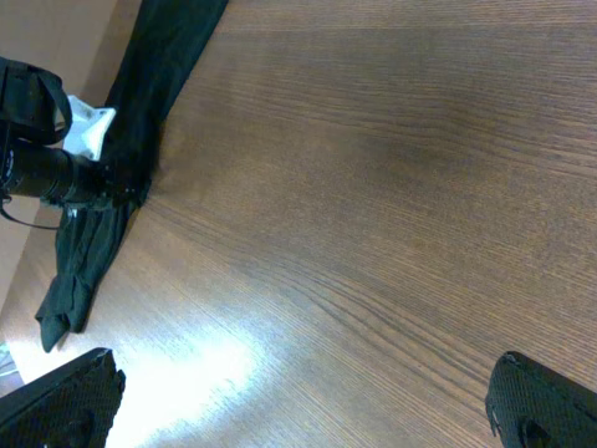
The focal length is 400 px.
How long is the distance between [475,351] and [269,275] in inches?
8.02

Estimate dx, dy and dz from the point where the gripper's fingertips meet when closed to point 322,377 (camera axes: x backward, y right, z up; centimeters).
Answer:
(-24.6, 1.9, -9.5)

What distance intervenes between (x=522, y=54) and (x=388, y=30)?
0.131 m

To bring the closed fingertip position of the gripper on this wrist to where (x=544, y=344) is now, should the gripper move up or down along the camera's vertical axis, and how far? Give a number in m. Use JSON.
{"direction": "down", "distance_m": 0.040}

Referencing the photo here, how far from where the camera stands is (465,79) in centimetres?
32.1

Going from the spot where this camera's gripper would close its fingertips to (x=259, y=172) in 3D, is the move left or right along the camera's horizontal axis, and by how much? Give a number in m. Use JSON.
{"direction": "left", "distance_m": 0.045}

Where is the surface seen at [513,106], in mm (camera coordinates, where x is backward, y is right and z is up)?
(-293, 159, 87)

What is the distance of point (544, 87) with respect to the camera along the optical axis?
28.3 centimetres

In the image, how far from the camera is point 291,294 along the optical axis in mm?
383

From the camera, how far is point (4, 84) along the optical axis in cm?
38.3

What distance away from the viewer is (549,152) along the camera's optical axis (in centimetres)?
27.1

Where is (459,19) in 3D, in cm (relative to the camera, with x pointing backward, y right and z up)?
(-33.8, 13.7, 17.4)

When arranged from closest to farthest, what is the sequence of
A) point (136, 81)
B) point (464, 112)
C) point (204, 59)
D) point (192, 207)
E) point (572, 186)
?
point (572, 186), point (464, 112), point (192, 207), point (204, 59), point (136, 81)

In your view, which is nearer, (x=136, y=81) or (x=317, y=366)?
(x=317, y=366)

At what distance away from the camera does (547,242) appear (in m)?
0.260

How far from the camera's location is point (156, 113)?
2.035ft

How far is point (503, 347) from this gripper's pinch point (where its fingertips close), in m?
0.218

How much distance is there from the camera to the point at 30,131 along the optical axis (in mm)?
398

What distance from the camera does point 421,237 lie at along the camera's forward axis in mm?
315

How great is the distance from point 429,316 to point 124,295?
43.4 cm

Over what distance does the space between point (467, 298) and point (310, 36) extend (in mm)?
329

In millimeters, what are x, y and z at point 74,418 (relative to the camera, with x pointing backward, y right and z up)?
(-79, -44, -38)

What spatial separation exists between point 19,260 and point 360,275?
2.744 ft

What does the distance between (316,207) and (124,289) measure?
13.21 inches

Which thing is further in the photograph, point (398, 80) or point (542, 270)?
point (398, 80)

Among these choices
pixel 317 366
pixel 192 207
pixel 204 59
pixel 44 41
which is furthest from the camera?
pixel 44 41

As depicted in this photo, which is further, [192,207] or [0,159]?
[192,207]
